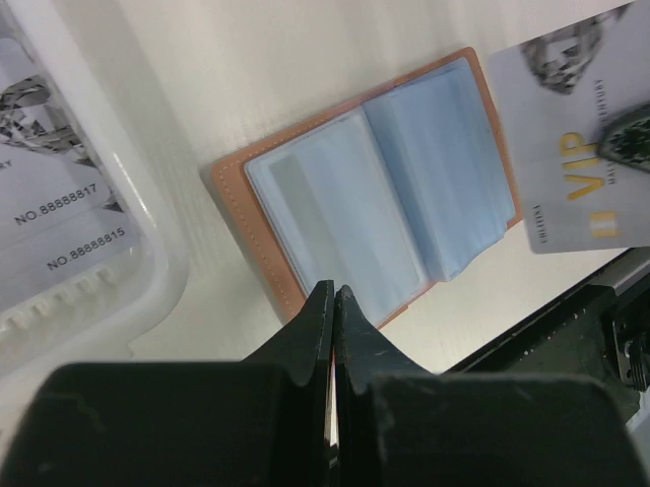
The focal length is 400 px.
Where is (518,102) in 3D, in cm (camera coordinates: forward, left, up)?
(14.7, -7.0, 5.3)

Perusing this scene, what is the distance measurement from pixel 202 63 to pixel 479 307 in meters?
0.193

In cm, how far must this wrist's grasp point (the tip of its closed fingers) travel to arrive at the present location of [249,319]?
4.1

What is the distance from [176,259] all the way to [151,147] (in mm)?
54

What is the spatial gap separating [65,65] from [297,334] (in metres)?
0.118

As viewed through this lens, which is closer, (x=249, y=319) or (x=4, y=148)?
(x=4, y=148)

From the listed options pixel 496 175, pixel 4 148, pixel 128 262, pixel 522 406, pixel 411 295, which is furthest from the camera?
pixel 496 175

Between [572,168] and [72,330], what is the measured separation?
17.6 centimetres

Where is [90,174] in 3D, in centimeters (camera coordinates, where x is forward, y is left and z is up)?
(12.9, 7.8, 2.3)

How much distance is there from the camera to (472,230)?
0.214 metres

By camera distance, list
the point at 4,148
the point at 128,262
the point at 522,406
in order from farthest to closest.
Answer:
the point at 128,262, the point at 4,148, the point at 522,406

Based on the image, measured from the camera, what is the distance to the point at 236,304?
0.539 feet

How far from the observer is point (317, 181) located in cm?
17.0

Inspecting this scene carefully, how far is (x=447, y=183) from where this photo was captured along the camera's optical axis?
204 millimetres

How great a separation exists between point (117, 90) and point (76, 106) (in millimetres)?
42

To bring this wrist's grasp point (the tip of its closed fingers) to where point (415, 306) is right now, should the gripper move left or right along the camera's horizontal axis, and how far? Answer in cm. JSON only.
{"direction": "right", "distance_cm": 4.4}

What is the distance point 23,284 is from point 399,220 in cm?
14.8

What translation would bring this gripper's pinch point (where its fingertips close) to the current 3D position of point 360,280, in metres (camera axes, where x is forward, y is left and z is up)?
(0.034, -0.013, 0.002)

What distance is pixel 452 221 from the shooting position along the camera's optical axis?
8.10 inches

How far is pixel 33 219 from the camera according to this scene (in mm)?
123

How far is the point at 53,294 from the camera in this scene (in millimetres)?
129

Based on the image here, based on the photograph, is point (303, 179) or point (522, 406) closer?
point (522, 406)

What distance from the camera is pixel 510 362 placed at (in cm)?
25.1

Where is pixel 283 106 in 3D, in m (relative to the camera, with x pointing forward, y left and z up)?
(0.167, 0.020, 0.058)

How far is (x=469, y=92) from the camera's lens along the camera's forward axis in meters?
0.207

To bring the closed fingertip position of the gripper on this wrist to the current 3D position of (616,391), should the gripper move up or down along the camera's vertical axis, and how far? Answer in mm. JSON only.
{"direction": "down", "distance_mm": 95}

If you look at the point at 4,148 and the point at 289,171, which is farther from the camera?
the point at 289,171
